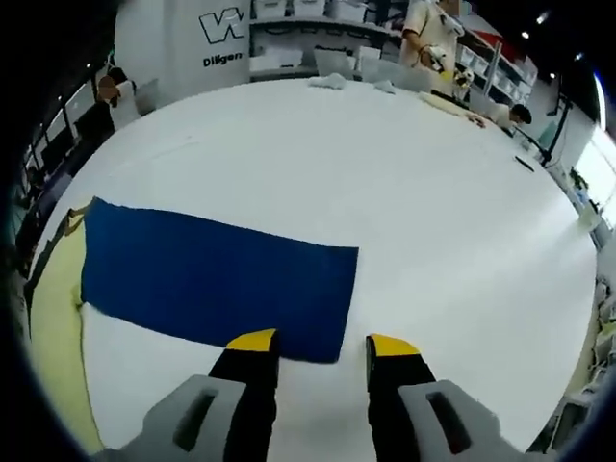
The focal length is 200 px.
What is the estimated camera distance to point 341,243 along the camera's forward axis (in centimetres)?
16.7

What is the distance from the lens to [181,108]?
0.48 metres

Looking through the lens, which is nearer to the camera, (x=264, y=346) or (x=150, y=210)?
(x=264, y=346)

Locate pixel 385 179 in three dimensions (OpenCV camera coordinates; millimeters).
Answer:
(79, -74, 225)

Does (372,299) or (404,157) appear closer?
(372,299)

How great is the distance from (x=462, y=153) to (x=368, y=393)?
44.7 centimetres

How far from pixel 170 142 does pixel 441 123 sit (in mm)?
681

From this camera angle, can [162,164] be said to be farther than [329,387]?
Yes

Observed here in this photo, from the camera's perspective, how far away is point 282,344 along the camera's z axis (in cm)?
11.5

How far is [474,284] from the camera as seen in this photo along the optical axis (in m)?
0.14

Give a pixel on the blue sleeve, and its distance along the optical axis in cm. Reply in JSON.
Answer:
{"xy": [217, 279], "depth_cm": 13.6}

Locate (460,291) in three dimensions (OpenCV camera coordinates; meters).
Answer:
(0.123, 0.043, 0.141)

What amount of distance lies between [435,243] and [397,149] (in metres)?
0.18

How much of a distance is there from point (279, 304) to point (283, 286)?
0.01m

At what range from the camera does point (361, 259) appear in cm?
15.8

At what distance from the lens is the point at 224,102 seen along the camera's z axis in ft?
1.47

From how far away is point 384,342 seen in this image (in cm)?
9.4

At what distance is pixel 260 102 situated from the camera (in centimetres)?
41.8
